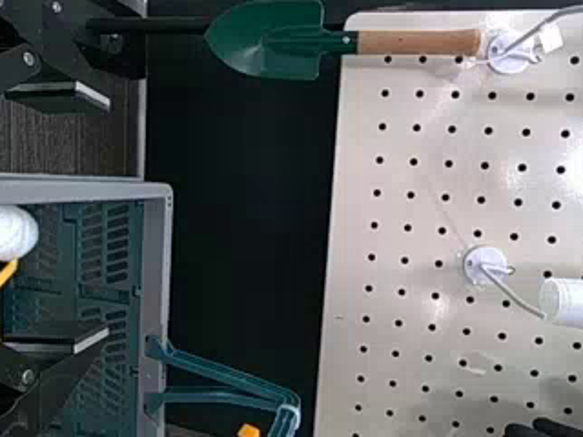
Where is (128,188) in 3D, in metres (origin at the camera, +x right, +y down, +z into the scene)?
(-0.099, -0.018, 0.237)

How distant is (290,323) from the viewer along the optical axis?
0.493 meters

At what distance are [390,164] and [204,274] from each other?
28.8cm

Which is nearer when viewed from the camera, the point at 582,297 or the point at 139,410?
the point at 582,297

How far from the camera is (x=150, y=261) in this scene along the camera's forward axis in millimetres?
301

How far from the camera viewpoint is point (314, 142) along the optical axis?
465 millimetres

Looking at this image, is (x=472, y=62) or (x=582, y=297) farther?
(x=472, y=62)

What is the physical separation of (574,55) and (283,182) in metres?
0.300

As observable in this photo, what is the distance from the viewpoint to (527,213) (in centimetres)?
33.3

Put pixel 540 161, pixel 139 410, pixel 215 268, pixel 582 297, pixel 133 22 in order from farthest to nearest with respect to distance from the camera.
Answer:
pixel 215 268, pixel 133 22, pixel 540 161, pixel 139 410, pixel 582 297

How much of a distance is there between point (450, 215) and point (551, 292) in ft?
0.347

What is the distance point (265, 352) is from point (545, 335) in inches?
12.23

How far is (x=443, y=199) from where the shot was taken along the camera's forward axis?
344 millimetres

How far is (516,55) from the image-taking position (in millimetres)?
320

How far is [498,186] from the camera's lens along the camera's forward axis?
33.5cm

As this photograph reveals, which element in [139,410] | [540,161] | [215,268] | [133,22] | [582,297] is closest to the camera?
[582,297]

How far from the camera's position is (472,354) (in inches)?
13.32

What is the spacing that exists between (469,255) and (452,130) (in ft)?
0.358

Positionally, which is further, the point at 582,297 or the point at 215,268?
the point at 215,268

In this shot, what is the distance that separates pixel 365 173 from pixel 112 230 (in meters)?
0.218

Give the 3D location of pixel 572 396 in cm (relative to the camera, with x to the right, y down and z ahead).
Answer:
(23.0, 14.6, 32.6)

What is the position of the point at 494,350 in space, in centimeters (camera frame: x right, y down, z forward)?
(17.1, 11.2, 33.5)

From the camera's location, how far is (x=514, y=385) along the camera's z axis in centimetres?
33.4
